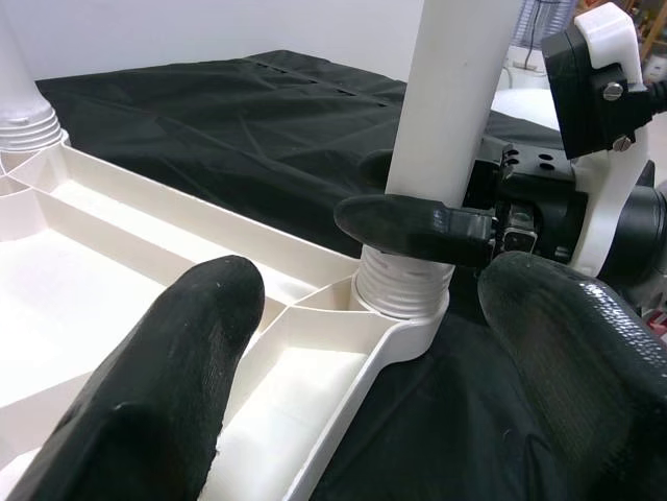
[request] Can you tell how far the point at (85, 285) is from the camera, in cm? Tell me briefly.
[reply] 24.6 cm or so.
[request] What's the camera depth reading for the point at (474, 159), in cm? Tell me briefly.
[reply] Close to 18.9 cm.
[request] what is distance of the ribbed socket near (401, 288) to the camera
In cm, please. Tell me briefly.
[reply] Somewhere near 21.6 cm.
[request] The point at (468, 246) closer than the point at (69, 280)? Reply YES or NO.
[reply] YES
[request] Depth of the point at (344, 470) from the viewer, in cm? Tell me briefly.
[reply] Looks like 19.3 cm.
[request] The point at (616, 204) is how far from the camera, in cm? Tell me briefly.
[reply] It's roughly 16.0 cm from the lens.
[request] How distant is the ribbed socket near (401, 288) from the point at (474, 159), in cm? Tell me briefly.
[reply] ~7.2 cm
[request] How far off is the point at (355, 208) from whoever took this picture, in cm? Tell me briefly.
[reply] Approximately 19.9 cm.
